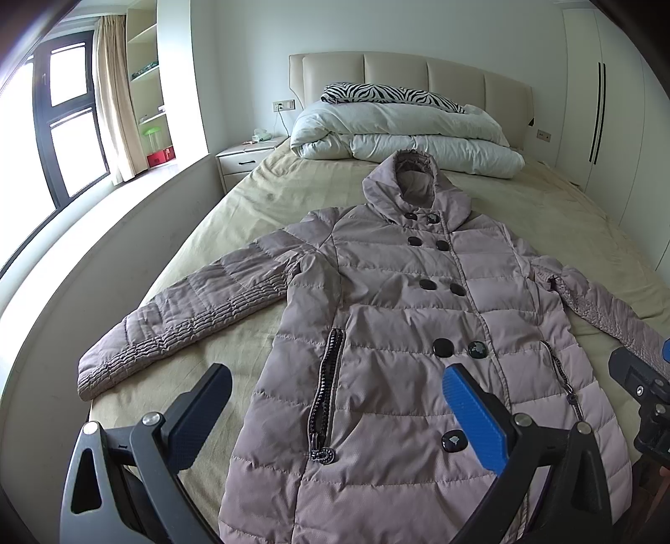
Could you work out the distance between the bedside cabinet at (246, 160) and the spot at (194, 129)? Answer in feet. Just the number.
1.7

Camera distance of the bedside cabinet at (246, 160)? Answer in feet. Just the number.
5.0

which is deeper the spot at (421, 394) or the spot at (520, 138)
spot at (520, 138)

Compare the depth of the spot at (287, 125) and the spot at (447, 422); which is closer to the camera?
spot at (447, 422)

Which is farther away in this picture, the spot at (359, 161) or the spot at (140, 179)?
spot at (140, 179)

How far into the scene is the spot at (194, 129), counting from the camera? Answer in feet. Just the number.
4.5

